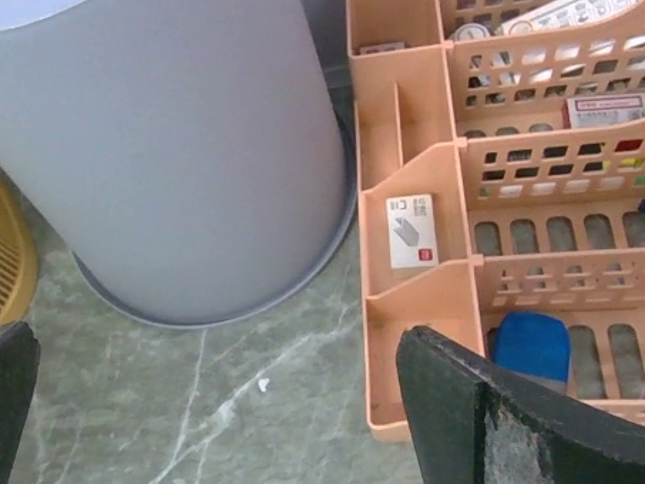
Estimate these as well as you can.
The grey bin at (x=108, y=41) is positioned to the gripper's left.
The peach organizer at (x=565, y=272) is positioned to the gripper's right.
Along where the gripper points, the separation between its tips and the peach organizer at (x=565, y=272) is 0.135 meters.
The grey bin at (x=108, y=41) has a depth from the camera of 0.251 meters.
